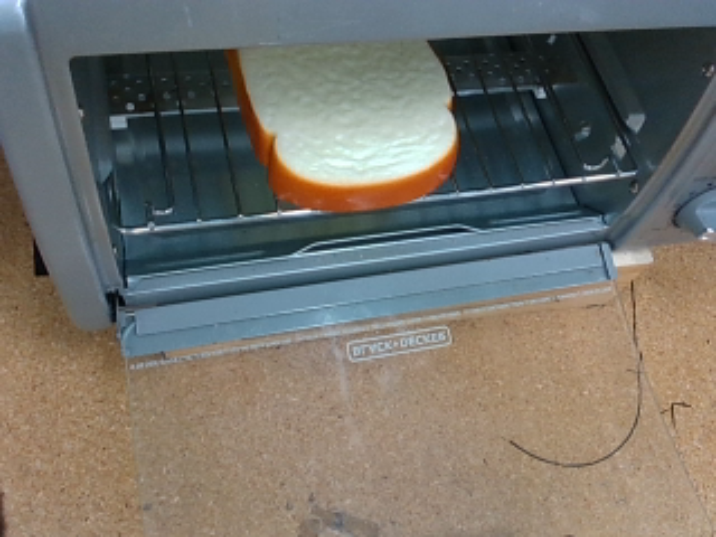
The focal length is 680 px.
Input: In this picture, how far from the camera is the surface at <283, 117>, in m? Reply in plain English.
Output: The surface at <283, 117> appears at a camera distance of 0.31 m.
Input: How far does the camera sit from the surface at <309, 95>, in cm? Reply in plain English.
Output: From where the picture was taken, the surface at <309, 95> is about 32 cm away.
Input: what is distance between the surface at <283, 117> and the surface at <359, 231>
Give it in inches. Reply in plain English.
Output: The surface at <283, 117> and the surface at <359, 231> are 3 in apart.
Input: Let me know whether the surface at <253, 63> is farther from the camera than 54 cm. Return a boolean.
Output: false
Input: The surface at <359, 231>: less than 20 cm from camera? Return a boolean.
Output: false
